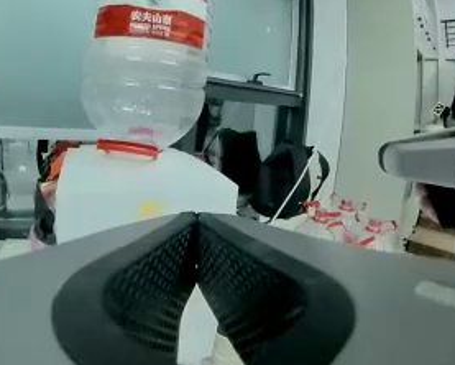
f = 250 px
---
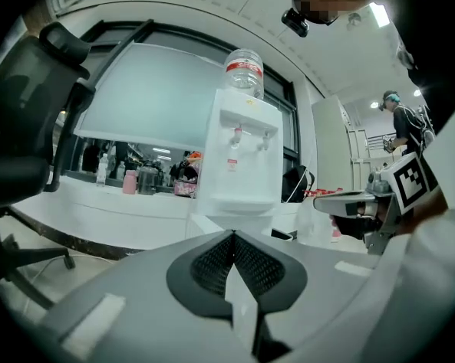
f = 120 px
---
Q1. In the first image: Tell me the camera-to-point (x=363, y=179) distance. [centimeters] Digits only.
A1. 137.1

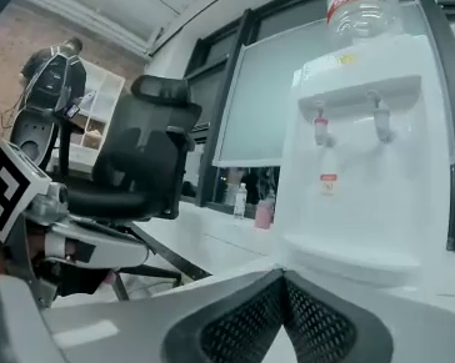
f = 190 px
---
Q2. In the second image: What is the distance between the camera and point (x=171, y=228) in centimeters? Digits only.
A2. 57.2

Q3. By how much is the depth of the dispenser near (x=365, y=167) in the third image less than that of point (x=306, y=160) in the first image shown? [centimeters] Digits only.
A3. 99.2

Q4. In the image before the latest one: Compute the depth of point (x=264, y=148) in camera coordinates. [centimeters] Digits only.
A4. 38.4

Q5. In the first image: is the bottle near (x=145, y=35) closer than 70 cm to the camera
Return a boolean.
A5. true

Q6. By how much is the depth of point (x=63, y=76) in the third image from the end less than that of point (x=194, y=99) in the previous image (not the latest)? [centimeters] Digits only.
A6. 21.0

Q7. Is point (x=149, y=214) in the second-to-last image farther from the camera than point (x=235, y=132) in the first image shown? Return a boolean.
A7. false

